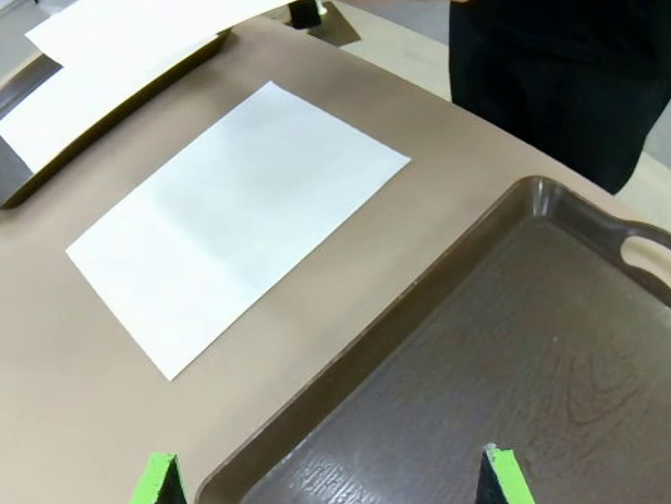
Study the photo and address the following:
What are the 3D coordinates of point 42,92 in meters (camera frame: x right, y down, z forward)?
(-0.398, -0.228, 0.658)

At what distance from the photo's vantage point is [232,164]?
0.51 metres

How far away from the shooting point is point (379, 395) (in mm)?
387

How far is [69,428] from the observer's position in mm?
394

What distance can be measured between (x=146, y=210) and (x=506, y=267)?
32.9 cm

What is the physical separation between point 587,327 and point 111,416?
0.37 meters

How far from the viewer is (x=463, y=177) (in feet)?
1.49

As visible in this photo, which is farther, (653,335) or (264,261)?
(264,261)

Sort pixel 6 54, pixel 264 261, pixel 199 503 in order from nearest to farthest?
pixel 199 503 → pixel 264 261 → pixel 6 54

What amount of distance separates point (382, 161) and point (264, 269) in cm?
14.1

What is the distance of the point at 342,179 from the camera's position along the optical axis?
0.47 metres

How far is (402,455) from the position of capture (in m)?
0.36

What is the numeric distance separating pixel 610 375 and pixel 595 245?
109 mm

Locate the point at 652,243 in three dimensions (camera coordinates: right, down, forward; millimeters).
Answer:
(253, -11, 388)

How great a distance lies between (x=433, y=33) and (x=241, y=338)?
72.48 inches

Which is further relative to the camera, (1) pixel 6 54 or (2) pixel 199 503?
(1) pixel 6 54

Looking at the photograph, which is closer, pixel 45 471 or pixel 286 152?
pixel 45 471

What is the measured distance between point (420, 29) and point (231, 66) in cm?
160.7

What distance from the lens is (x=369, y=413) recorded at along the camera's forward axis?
383 millimetres

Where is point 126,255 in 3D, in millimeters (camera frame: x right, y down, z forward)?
(-191, 1, 475)

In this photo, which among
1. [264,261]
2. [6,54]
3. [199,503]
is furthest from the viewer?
[6,54]

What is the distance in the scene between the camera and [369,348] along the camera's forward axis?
383mm

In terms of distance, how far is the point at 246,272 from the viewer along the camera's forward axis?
17.29 inches
